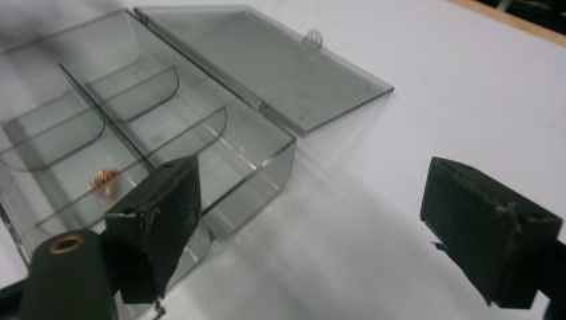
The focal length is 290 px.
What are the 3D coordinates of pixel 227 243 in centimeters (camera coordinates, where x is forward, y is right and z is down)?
(16.5, -3.1, 4.8)

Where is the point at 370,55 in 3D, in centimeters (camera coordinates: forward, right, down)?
(27.5, 8.3, -9.9)

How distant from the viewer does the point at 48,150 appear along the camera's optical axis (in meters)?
0.186

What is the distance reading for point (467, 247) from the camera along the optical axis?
0.246 feet

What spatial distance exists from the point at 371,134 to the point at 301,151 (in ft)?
0.186

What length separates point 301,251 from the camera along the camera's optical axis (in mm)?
164

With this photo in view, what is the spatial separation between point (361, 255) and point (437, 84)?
17.5 cm

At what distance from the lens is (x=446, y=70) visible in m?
0.265

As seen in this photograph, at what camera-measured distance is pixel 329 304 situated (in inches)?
5.87

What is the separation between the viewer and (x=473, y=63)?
0.896 ft

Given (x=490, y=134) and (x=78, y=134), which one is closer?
(x=78, y=134)

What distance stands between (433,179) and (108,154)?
195 millimetres

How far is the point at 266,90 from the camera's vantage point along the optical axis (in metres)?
0.241

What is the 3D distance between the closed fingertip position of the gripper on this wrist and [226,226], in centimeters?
7.1

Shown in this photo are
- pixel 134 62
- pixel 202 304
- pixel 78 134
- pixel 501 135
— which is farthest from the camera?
pixel 134 62

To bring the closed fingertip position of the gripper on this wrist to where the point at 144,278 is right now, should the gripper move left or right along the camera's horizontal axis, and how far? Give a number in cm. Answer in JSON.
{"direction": "left", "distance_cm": 4.0}

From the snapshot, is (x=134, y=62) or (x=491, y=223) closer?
(x=491, y=223)

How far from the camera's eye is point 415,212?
18.1 centimetres

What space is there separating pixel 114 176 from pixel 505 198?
195mm

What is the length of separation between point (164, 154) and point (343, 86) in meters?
0.153

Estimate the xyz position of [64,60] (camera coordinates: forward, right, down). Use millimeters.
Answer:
(254, -192, -87)

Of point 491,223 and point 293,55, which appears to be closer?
point 491,223

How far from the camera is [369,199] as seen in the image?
18.5cm

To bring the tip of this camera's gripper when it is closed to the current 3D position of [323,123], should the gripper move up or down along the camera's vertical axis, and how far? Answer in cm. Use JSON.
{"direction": "up", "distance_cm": 3.4}

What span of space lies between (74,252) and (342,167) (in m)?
0.164

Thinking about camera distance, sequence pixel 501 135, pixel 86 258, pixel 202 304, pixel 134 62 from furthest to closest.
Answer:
pixel 134 62
pixel 501 135
pixel 202 304
pixel 86 258

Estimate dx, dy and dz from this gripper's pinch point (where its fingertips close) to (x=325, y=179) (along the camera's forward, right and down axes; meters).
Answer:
(0.080, 0.019, 0.007)
